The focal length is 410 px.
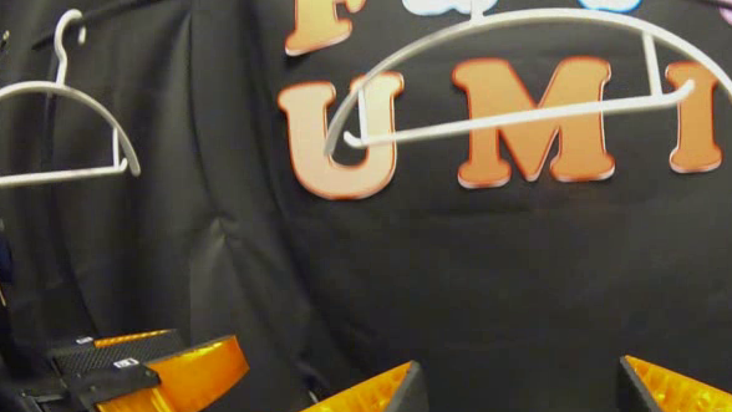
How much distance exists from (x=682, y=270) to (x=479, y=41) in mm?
869

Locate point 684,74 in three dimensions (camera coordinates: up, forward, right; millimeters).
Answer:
(401, 732, 793)

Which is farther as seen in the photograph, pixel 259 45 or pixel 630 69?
pixel 259 45

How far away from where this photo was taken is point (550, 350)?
0.878m

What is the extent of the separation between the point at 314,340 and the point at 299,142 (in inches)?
25.21

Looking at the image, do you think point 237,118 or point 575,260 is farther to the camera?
point 237,118

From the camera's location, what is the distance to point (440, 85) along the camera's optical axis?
0.934 m

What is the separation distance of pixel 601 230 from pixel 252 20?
1.146 m

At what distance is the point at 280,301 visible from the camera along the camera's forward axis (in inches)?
45.09

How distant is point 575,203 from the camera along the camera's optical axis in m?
0.863

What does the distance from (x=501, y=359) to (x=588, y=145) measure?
2.193ft

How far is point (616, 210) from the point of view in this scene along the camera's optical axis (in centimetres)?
83.0

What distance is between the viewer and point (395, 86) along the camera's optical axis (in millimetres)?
960

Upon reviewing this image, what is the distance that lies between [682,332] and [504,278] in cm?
53.8

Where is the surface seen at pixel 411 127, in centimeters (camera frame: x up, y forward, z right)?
(21.9, 96.7, 10.7)

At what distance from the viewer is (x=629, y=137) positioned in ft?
2.672

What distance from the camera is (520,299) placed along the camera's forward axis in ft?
2.968

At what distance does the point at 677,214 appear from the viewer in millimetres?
780

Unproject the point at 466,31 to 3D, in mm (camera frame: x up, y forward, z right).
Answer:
(189, 339, 85)

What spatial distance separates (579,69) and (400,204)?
23.75 inches
